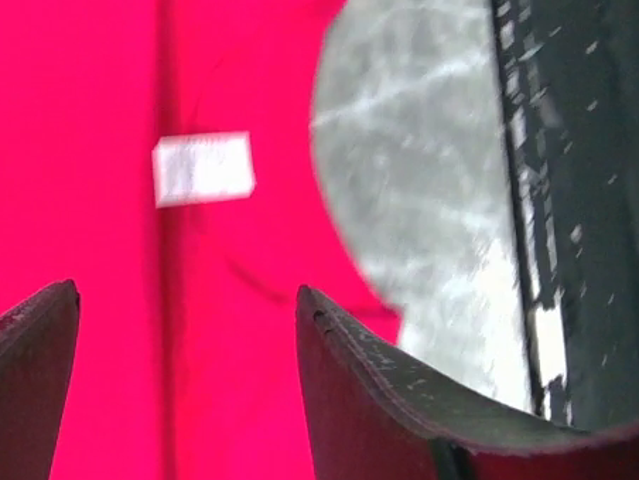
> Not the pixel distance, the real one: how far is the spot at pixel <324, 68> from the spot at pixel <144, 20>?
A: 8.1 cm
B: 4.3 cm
A: 8.1 cm
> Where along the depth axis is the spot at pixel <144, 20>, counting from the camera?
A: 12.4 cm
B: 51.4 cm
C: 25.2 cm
C: 25.2 cm
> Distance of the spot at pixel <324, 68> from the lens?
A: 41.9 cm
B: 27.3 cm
B: 27.3 cm
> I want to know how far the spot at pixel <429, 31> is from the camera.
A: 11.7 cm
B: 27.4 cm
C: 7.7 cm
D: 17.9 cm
B: 27.4 cm
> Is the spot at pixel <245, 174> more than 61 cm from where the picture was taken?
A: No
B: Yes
A: No
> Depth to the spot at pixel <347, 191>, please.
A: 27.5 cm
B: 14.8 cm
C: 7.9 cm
A: 27.5 cm
